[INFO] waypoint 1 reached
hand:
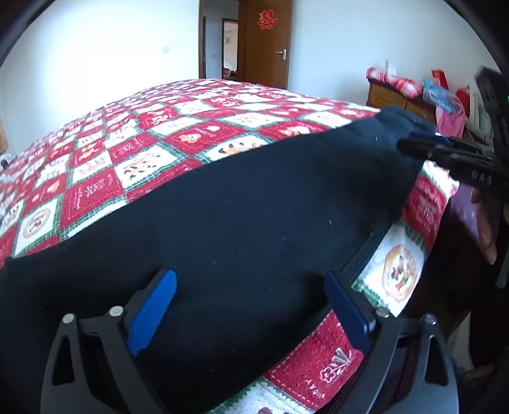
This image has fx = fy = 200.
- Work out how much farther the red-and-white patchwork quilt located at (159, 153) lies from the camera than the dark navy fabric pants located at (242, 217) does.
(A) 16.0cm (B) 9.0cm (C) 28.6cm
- (B) 9.0cm
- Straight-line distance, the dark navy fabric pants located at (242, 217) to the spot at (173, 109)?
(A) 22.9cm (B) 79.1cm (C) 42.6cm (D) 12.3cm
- (C) 42.6cm
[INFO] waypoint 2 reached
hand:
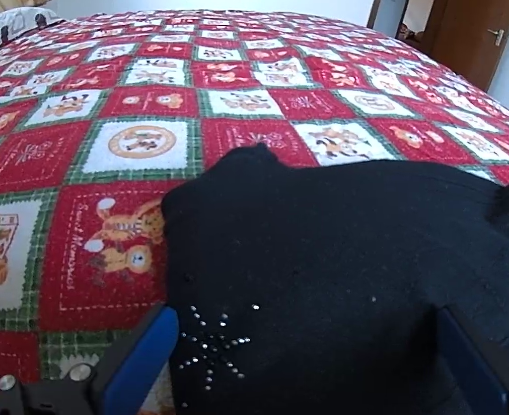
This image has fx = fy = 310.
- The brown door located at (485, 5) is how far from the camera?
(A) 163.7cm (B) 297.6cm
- (A) 163.7cm
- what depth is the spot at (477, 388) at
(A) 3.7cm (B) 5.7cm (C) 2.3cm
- (B) 5.7cm
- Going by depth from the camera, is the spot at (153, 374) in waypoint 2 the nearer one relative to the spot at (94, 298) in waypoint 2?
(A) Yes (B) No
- (A) Yes
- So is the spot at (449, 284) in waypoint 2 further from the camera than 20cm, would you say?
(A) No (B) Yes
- (A) No
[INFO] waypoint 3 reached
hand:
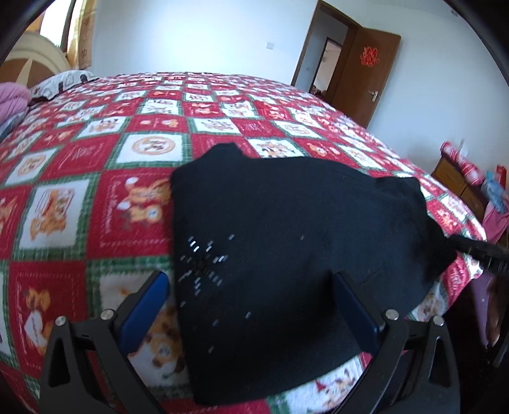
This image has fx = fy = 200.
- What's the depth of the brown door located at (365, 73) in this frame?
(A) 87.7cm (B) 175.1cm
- (B) 175.1cm
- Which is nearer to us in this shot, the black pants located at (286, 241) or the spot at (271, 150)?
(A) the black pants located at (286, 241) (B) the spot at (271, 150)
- (A) the black pants located at (286, 241)
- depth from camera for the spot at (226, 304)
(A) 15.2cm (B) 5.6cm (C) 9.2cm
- (C) 9.2cm
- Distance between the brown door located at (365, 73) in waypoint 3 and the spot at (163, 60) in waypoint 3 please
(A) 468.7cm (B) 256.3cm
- (B) 256.3cm
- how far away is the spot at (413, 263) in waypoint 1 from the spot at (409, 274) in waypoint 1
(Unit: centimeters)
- 1.2cm
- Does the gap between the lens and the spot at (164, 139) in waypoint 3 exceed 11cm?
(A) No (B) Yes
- (B) Yes
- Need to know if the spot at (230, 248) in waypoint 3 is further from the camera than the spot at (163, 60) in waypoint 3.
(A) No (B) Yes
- (A) No
